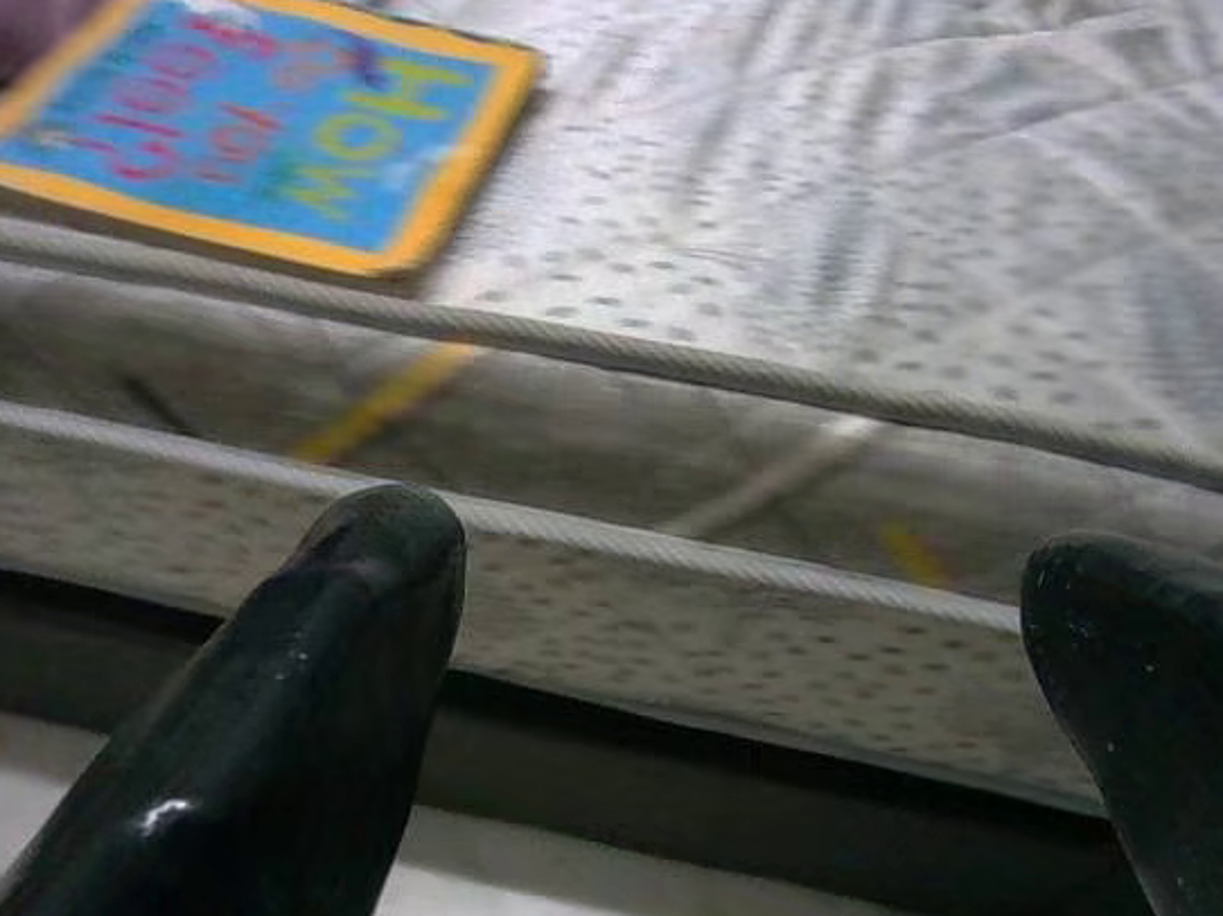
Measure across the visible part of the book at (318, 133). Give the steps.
Real span ≈ 18.8 cm
Edges: (36, 64), (480, 174)
Span in the image = √((480 − 36)² + (174 − 64)²) = 457 px
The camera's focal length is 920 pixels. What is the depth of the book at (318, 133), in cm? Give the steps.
Distance = focal length × real span ÷ span in the image = 920 × 18.8 ÷ 457 = 37.8 cm
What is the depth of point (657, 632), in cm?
39.6
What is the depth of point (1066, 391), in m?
0.338
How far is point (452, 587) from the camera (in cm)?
9.8
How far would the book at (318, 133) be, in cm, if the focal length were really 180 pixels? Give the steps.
Distance = focal length × real span ÷ span in the image = 180 × 18.8 ÷ 457 = 7.4 cm
